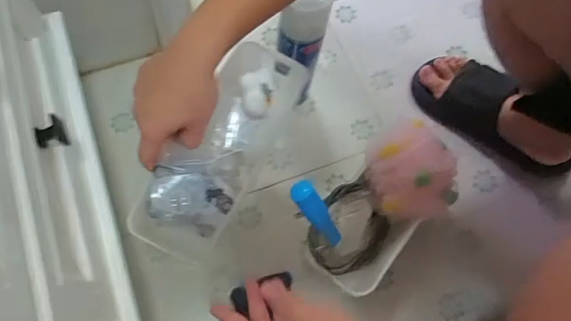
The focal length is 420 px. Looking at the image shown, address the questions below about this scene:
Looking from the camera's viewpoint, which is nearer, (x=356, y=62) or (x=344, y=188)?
(x=344, y=188)

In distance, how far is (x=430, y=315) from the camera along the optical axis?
62.7 cm

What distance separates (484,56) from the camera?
0.76 meters

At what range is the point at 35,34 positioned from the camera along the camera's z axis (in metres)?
0.44

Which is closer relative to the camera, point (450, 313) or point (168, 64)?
point (168, 64)

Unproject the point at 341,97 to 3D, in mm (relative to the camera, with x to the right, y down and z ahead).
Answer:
(93, -109, 732)

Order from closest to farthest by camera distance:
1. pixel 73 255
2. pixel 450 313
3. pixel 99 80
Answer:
pixel 73 255
pixel 450 313
pixel 99 80

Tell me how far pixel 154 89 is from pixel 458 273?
50.9 cm

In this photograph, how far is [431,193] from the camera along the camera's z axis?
1.754ft

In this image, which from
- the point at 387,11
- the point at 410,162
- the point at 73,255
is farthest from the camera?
the point at 387,11

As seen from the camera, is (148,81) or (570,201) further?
(570,201)

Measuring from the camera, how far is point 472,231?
0.66m

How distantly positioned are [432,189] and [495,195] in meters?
0.20

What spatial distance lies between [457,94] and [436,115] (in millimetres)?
46

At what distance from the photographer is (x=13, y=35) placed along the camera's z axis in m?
0.38

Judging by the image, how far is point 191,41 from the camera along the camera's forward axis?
1.192 feet

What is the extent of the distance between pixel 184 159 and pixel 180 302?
261mm

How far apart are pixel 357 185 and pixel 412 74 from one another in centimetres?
28.7

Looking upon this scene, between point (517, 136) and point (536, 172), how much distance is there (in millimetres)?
60

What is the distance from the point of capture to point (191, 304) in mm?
599

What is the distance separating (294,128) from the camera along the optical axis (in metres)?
0.70

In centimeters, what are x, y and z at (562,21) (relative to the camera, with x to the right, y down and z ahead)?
(21.6, -11.0, 35.0)

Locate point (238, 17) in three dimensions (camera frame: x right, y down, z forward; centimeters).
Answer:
(-4.2, -12.5, 36.4)
